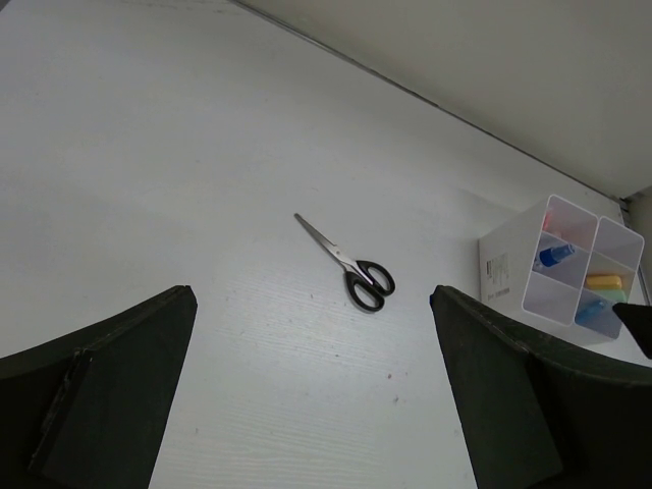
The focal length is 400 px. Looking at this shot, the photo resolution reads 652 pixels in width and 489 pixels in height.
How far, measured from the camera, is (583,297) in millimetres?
558

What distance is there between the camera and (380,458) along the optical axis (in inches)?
16.60

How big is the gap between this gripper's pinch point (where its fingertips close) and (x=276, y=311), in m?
0.295

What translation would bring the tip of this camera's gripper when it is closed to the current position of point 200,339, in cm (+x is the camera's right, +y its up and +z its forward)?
(-12.1, -7.2, 24.1)

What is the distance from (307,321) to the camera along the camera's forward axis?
1.468ft

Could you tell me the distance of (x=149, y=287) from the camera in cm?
38.8

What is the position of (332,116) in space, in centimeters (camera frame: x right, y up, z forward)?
(0.5, 19.9, 59.5)

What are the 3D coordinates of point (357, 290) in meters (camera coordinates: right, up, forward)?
(0.034, -0.050, 0.491)

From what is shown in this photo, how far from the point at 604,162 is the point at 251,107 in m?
0.720

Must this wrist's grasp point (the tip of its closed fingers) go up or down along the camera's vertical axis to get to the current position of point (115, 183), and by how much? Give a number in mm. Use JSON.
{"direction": "up", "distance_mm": 86}

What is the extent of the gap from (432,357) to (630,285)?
0.326 meters

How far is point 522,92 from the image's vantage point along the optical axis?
69.1cm

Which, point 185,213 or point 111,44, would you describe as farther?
point 111,44

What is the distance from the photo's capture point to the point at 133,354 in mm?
104

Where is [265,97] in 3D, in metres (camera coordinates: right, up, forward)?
(-0.089, 0.213, 0.553)

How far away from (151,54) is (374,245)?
0.374m

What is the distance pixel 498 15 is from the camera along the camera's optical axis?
0.586 metres

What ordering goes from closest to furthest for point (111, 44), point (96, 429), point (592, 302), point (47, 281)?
point (96, 429) < point (47, 281) < point (111, 44) < point (592, 302)

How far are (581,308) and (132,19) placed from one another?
73.2cm

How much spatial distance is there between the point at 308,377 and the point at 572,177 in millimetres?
734

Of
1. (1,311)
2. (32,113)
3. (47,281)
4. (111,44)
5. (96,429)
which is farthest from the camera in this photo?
(111,44)

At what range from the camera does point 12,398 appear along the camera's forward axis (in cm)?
6.5

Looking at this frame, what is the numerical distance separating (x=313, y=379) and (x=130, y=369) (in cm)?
34.0

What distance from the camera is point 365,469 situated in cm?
41.1

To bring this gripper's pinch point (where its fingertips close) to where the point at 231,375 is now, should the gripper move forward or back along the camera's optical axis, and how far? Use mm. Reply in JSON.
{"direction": "forward", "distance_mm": 241}

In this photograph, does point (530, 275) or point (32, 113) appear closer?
point (32, 113)

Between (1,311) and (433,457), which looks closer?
(1,311)
